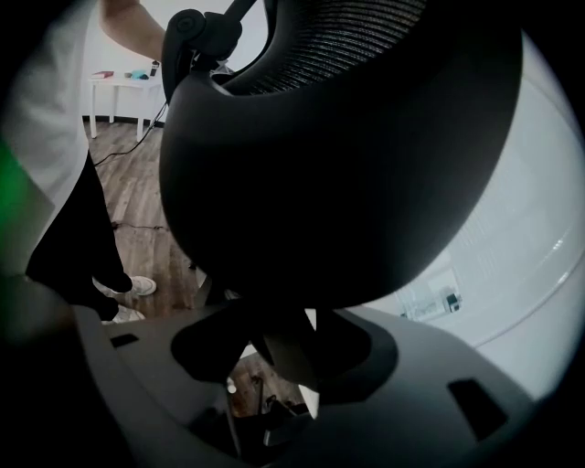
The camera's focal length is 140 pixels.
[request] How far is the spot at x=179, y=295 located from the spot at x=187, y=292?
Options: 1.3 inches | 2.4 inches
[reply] 2.4 inches
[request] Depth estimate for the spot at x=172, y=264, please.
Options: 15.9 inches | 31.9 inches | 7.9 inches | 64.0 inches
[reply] 31.9 inches
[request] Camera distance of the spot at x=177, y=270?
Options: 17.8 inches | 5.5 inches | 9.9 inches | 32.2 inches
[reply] 32.2 inches
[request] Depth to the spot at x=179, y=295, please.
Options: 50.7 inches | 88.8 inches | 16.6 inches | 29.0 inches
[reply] 29.0 inches
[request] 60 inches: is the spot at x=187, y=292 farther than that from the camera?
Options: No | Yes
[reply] No
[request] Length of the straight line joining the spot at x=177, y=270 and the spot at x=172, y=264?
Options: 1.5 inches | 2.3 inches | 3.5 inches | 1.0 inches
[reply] 2.3 inches
